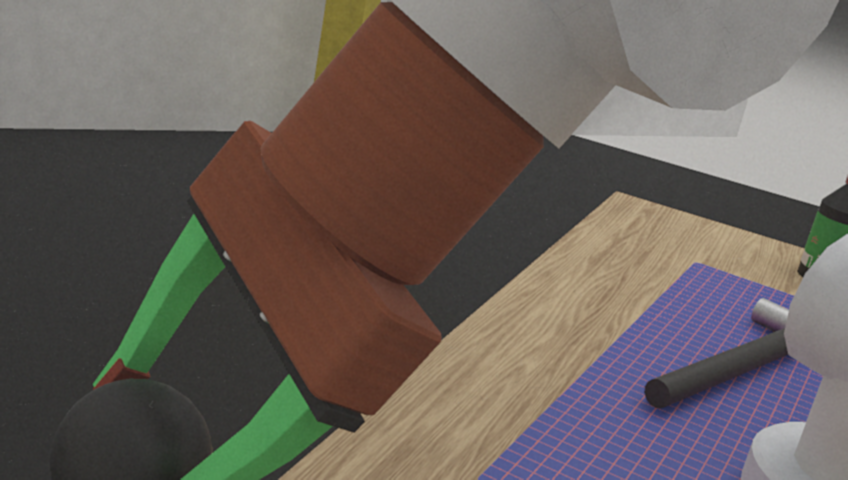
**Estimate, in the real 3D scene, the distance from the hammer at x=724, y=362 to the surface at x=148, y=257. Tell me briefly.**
Estimated: 241.7 centimeters.

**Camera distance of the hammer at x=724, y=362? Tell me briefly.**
87.0 centimeters from the camera.

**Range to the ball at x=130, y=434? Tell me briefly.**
I'd say 33.9 centimeters.

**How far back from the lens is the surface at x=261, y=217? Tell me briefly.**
Approximately 34.4 centimeters.

